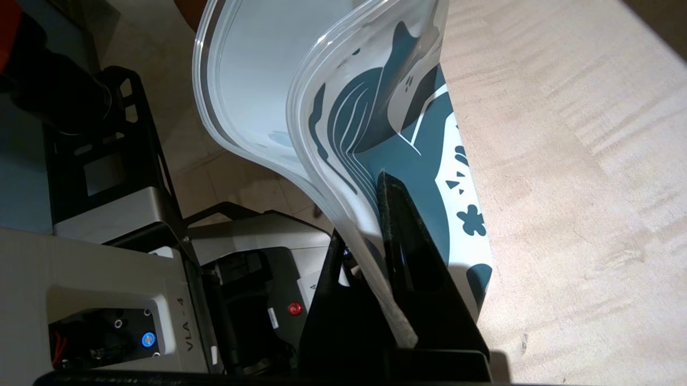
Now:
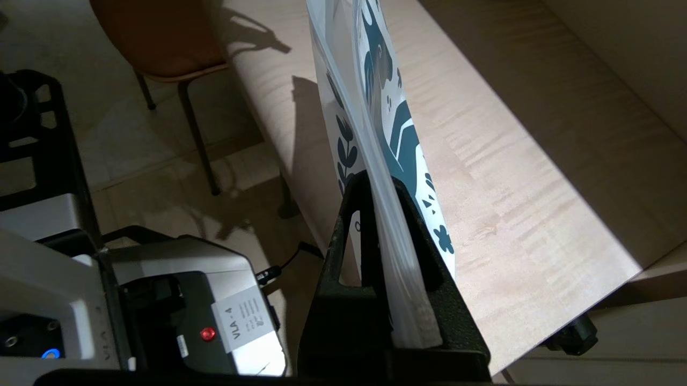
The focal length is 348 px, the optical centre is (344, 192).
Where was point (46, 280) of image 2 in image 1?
[122, 283]
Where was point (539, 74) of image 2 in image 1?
out of view
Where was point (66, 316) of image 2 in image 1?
[152, 307]
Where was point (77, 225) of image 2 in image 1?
[159, 217]
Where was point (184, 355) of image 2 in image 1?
[275, 326]
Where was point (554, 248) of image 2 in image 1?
out of view
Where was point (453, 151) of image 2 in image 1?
[573, 132]
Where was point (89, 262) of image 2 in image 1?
[170, 254]
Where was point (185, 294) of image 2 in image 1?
[273, 268]
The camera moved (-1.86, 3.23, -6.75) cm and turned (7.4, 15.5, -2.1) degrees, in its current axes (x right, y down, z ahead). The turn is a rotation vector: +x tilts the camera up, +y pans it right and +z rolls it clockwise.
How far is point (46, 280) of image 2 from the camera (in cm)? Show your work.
Same point in image 1: (122, 283)
Lens distortion: small
With the camera's turn undone = (122, 283) rotated by (-7.4, -15.5, 2.1) degrees = (-67, 353)
Parallax in x = -67 − 46 = -113 px
Pixels from centre = -67 − 344 = -411 px
Depth = (focal length × move right − pixels from centre × move ahead) ÷ parallax = (348 × (-1.86) − (-411) × (-6.75)) ÷ (-113) = (-647.28 − 2774.25) ÷ (-113) = -3421.53 ÷ (-113) = 30.3 cm
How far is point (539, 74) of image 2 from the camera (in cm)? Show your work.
Same point in image 1: out of view, so can't triangulate
Depth ≈ 35.7 cm
